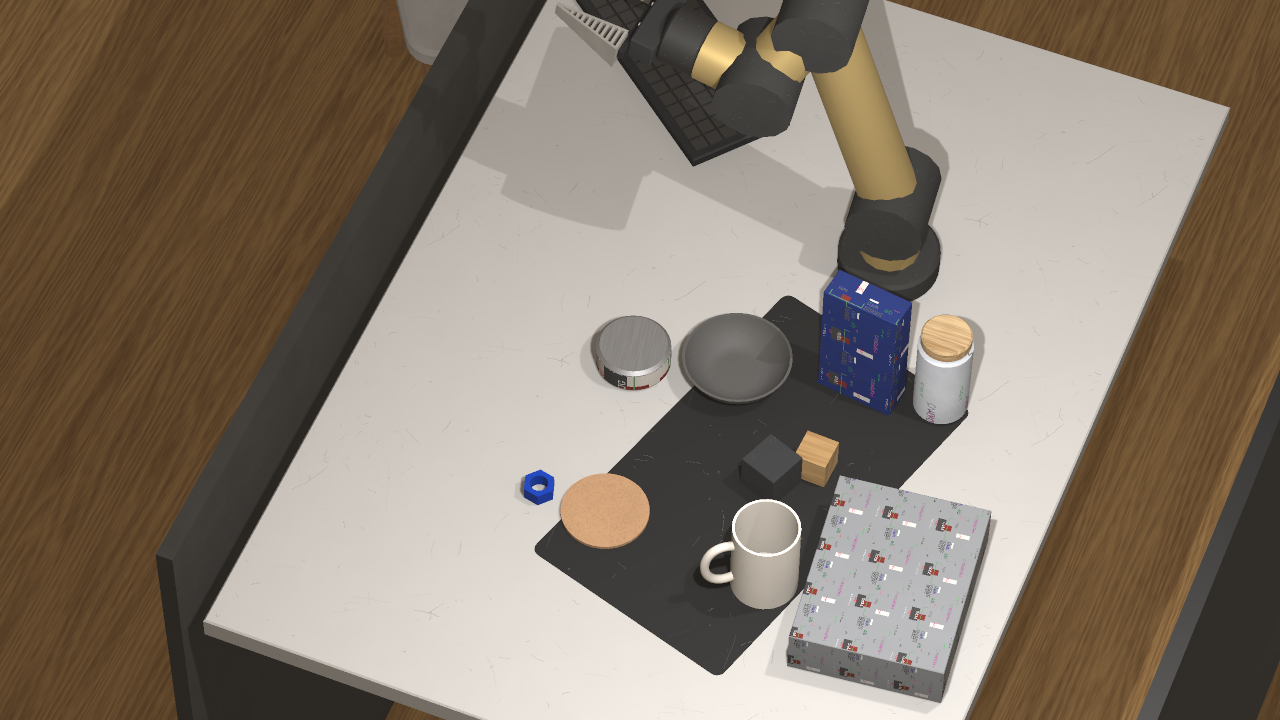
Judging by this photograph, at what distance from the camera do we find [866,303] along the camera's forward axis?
5273 millimetres

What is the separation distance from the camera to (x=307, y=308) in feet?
17.494

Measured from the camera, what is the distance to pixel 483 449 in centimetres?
536.5

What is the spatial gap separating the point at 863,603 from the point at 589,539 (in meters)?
0.324

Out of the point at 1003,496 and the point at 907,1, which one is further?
the point at 907,1

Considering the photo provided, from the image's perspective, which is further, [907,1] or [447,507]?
[907,1]

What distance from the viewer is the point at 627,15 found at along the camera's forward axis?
5.718 m

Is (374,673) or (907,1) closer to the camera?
(374,673)

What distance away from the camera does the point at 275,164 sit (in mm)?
6742

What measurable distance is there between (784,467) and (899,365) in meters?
0.177

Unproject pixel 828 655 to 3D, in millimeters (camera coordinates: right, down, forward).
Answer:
(202, 317, 5157)

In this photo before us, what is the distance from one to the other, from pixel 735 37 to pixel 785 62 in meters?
0.068

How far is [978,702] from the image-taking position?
6224 mm

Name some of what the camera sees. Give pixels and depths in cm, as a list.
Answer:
- can (633, 352): 540.2 cm
- coaster (605, 511): 531.1 cm

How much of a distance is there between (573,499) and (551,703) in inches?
10.39

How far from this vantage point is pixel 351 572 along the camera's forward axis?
5.267m

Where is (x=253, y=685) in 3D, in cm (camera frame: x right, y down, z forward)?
(-44.8, 37.8, 557.8)

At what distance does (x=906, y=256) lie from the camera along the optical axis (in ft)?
17.770
